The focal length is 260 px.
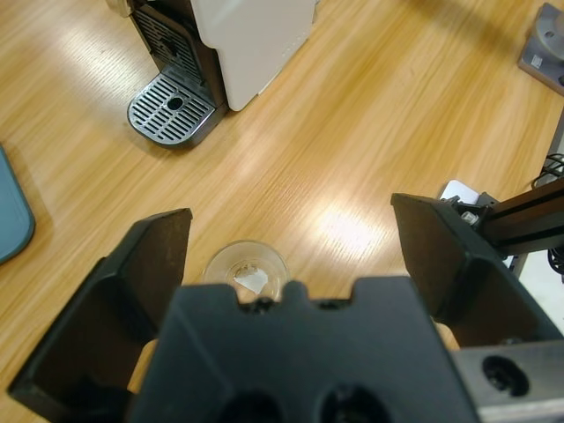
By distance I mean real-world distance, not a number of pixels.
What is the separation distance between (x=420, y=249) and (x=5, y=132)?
0.463 metres

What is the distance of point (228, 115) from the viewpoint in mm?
338

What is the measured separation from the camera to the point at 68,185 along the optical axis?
29.8cm

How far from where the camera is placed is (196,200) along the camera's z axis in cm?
30.8

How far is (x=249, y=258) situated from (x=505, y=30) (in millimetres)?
563

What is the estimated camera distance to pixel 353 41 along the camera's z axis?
15.14 inches

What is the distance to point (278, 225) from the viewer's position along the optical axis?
31.0cm

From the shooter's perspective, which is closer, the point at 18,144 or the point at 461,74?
the point at 18,144

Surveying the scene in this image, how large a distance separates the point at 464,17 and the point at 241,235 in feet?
1.676

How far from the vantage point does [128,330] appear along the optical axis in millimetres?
81

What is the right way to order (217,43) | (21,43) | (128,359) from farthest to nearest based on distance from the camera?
1. (21,43)
2. (217,43)
3. (128,359)

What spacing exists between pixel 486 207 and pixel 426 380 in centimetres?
31.6

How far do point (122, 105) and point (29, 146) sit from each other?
0.118 m

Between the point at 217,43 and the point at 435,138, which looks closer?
the point at 217,43

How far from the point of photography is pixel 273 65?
1.099 feet

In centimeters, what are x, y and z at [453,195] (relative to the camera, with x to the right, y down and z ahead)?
(20.7, -4.2, 32.7)

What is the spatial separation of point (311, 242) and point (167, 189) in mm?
180

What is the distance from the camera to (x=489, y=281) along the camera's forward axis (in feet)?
0.235

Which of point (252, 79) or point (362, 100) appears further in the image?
point (362, 100)

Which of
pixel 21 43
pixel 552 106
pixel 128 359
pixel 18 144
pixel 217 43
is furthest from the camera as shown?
pixel 552 106

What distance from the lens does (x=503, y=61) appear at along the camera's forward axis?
40.3 centimetres

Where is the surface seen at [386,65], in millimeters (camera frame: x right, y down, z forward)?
(143, -237, 379)

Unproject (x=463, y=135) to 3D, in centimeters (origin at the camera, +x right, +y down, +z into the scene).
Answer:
(24.3, -13.0, 36.2)
